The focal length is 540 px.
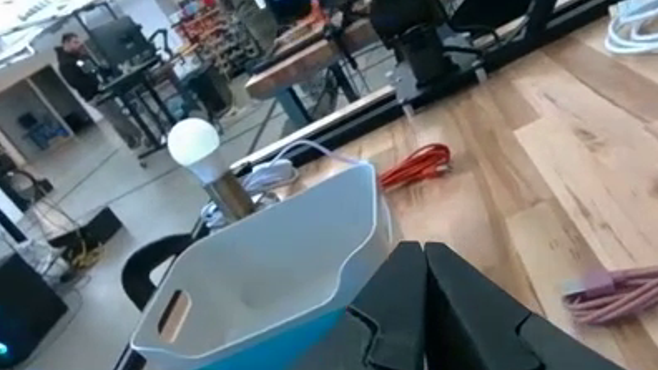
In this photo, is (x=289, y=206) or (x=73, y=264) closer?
(x=289, y=206)

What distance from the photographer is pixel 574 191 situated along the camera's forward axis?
41.7cm

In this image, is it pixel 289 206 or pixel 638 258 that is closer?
pixel 638 258

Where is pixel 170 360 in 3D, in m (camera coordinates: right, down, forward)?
(-0.110, 0.123, 0.386)

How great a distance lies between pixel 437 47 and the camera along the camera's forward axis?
733 mm

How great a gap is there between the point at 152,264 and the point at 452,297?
68.6 centimetres

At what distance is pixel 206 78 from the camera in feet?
19.577

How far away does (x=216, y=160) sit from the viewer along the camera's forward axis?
69.3 cm

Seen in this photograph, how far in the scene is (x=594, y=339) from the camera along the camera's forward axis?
29.3 cm

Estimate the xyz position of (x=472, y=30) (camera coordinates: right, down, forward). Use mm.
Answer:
(233, -250, 852)

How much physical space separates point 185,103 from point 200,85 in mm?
258

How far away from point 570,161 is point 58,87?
5.896 metres

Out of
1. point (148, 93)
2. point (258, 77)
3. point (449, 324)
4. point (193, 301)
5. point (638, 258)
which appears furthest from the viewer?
point (148, 93)

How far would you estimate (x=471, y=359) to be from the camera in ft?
0.227

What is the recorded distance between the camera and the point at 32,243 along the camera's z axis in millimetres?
4697

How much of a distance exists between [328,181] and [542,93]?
0.293 metres

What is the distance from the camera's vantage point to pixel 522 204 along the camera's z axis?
1.443ft

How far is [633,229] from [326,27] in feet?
5.842

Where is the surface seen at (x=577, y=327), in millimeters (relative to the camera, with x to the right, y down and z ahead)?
(147, 85, 306)

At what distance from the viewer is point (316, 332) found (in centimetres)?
33.5

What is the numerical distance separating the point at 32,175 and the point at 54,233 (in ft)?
2.654

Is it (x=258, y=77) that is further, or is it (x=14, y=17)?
(x=14, y=17)

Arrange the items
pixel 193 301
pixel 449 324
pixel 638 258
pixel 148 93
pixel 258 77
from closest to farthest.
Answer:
pixel 449 324, pixel 638 258, pixel 193 301, pixel 258 77, pixel 148 93
